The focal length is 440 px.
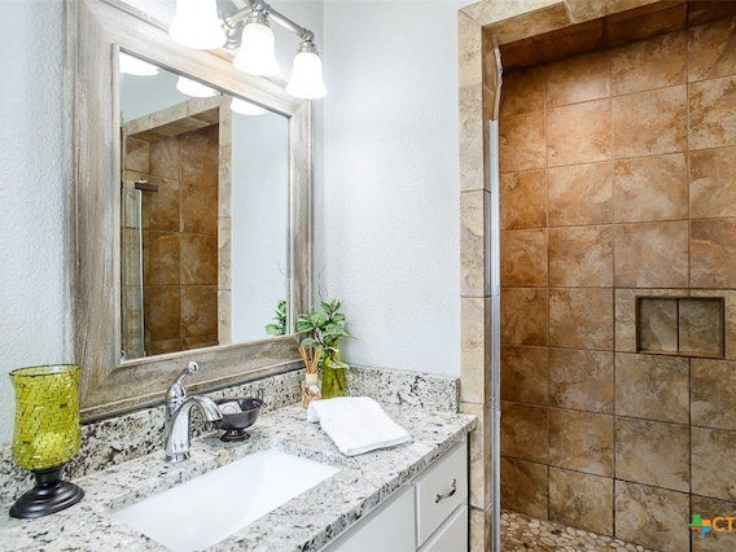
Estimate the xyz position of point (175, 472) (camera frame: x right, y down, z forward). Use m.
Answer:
(-0.43, 0.44, 1.00)

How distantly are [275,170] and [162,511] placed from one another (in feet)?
3.39

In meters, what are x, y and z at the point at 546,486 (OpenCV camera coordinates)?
(0.94, 1.11, 2.28)

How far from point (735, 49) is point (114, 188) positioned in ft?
8.00

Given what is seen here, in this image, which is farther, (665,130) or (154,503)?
(665,130)

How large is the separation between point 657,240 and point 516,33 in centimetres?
126

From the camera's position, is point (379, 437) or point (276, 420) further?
point (276, 420)

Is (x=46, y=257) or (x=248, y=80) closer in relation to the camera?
(x=46, y=257)

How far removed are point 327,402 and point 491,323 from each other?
563 millimetres

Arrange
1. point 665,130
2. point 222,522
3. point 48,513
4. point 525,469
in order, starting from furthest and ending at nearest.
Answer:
point 525,469 → point 665,130 → point 222,522 → point 48,513

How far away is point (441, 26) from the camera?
1403 millimetres

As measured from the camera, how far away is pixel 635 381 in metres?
2.05

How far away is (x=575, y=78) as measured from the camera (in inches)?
86.9

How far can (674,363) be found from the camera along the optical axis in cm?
197

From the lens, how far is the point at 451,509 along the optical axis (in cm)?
122

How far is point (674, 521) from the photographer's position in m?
1.95

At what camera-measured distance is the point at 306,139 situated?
1.58m

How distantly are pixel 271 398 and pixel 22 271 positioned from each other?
761 mm

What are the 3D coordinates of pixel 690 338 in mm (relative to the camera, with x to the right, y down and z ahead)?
(1494, 292, 1976)

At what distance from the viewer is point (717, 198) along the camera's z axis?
73.9 inches

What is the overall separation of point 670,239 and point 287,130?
1771mm

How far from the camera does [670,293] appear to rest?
198cm

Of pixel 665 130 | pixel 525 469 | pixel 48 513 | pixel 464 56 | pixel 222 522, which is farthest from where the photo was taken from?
pixel 525 469
